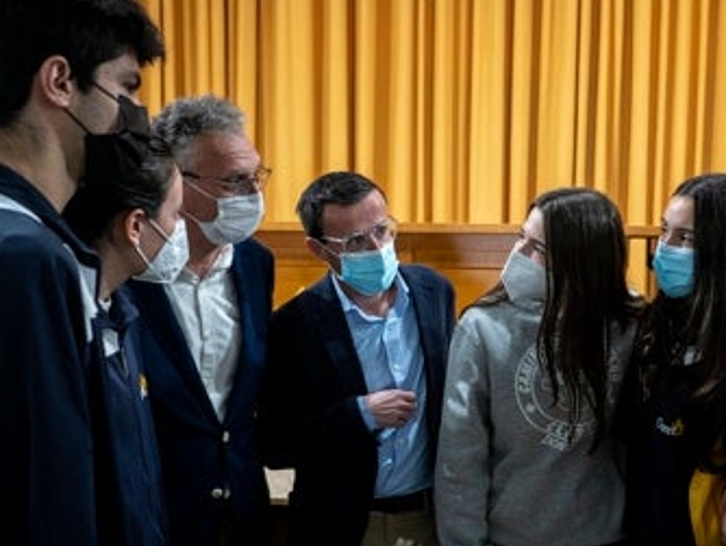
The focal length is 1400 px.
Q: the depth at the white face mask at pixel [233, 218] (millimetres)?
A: About 2483 millimetres.
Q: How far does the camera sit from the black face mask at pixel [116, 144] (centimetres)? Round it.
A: About 190 centimetres.
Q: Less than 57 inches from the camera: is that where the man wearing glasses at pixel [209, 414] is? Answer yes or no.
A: No.
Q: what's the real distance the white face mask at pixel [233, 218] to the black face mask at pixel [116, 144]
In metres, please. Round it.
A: About 0.59 metres.
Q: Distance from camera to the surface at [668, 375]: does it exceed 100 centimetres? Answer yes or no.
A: Yes.
